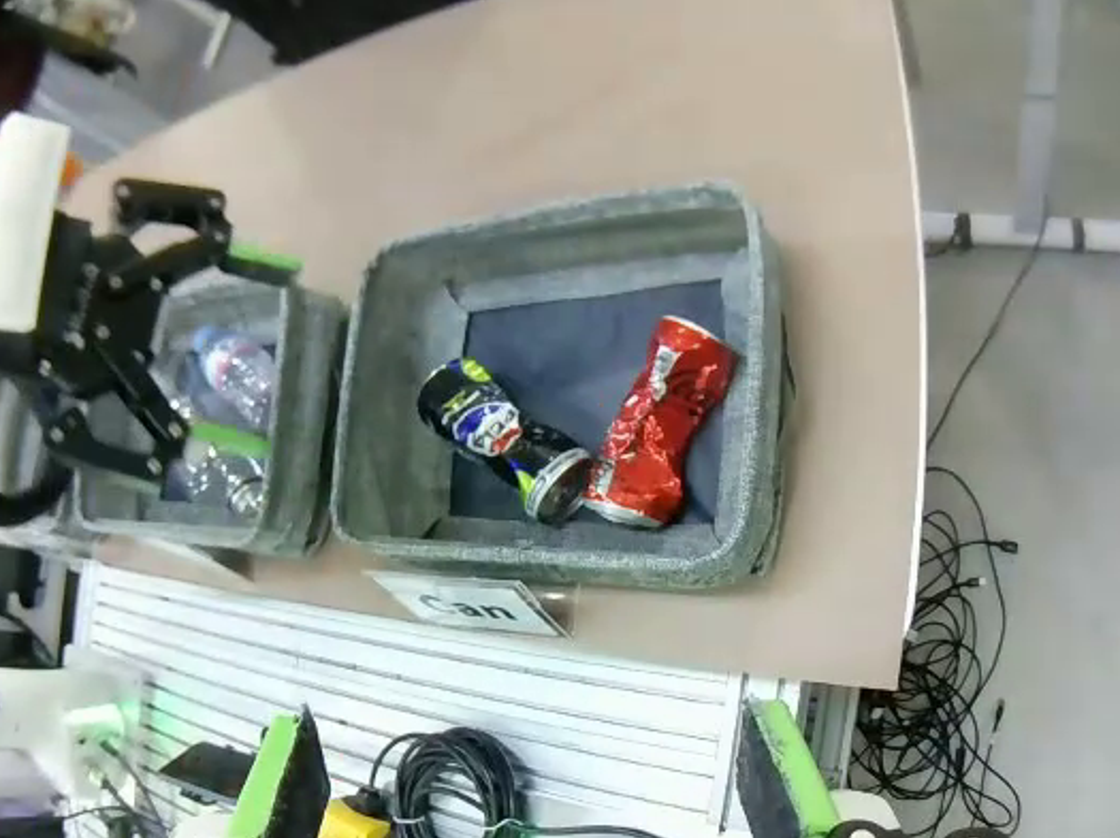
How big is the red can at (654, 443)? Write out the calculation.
Physical size ≈ 12.8 cm
Opposite edges: (623, 523), (700, 326)
Apparent size = √((700 − 623)² + (523 − 326)²) = 212 px
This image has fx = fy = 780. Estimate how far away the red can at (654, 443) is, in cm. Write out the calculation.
Depth = focal length × physical size ÷ apparent size = 780 × 12.8 ÷ 212 = 47.1 cm
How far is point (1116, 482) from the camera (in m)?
0.947
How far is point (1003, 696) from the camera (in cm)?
100.5
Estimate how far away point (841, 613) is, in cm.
42.6
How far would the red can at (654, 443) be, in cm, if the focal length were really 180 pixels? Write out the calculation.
Depth = focal length × physical size ÷ apparent size = 180 × 12.8 ÷ 212 = 10.9 cm
